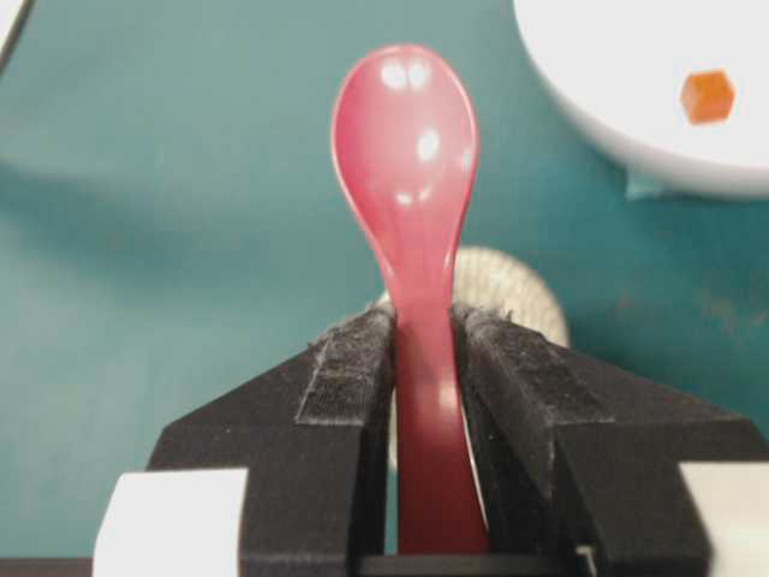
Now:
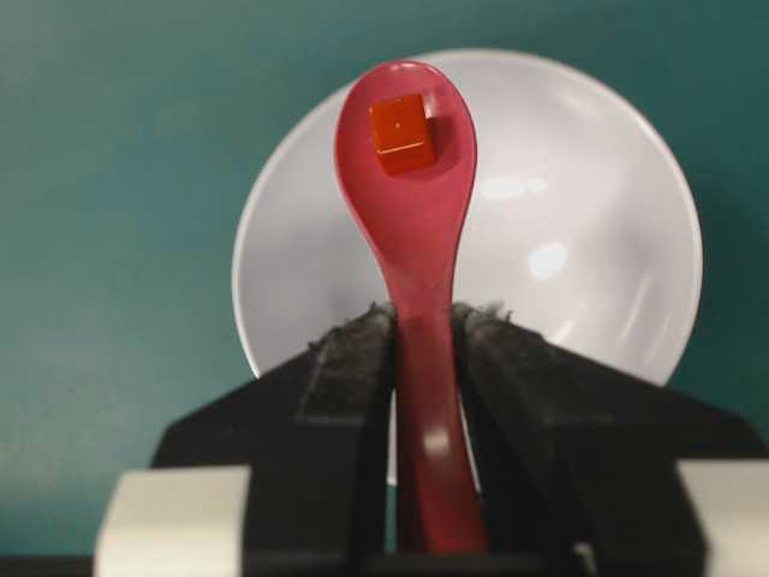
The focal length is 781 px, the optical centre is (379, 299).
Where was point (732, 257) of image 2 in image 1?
out of view
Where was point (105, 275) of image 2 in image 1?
[333, 45]
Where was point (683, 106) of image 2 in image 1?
out of view
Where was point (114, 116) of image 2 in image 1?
out of view
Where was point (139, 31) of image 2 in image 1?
out of view
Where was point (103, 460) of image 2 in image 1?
[301, 189]
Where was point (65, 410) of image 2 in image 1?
[270, 144]
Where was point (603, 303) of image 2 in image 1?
out of view
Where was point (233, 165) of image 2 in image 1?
out of view
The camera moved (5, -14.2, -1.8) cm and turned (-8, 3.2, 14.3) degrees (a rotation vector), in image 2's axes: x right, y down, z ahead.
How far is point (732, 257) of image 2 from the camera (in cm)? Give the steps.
In image 1: out of view, so can't triangulate
Depth by eye: about 29.9 cm
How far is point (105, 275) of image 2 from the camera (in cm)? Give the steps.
In image 1: (333, 45)
Lens distortion: small
Corrected for the turn = (333, 45) rotated by (8, -3.2, -14.3) degrees = (206, -57)
Parallax in y = -57 - 275 = -332 px
Pixels from centre = -57 - 299 = -356 px
Depth = (focal length * move down - pixels from centre * move ahead) / parallax = (781 * (-14.2) - (-356) * (-1.8)) / (-332) = (-11090.2 - 640.8) / (-332) = -11731 / (-332) = 35.3 cm
